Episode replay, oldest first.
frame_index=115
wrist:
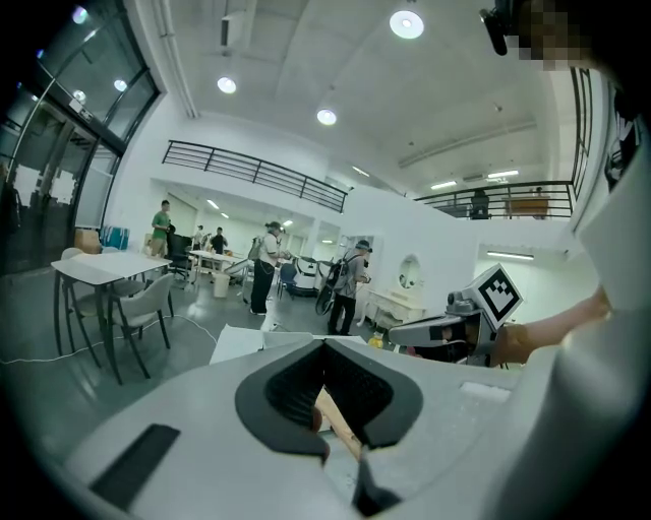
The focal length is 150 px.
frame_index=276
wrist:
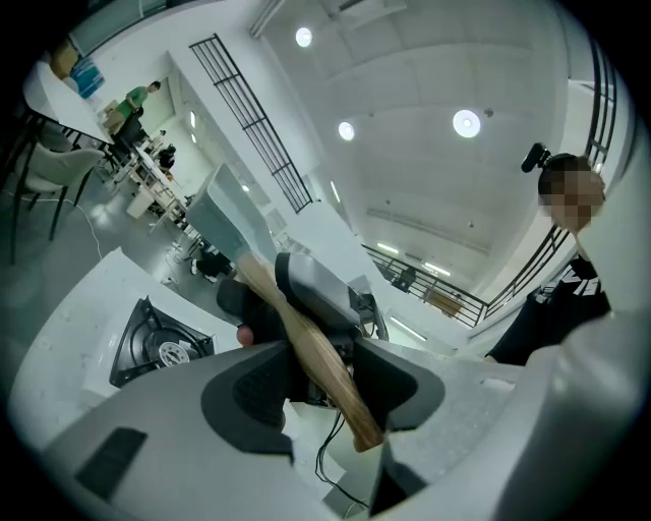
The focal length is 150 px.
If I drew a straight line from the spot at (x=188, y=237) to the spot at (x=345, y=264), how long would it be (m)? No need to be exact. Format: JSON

{"estimate_m": 4.0}

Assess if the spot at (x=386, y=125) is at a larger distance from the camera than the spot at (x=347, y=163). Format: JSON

{"estimate": false}

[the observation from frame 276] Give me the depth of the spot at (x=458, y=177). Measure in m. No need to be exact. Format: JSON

{"estimate_m": 3.3}

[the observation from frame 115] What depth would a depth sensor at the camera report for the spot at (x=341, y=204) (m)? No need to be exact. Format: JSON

{"estimate_m": 5.4}

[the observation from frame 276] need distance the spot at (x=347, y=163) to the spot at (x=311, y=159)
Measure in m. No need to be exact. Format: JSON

{"estimate_m": 1.6}

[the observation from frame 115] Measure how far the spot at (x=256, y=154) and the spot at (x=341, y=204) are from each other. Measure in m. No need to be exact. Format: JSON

{"estimate_m": 3.3}

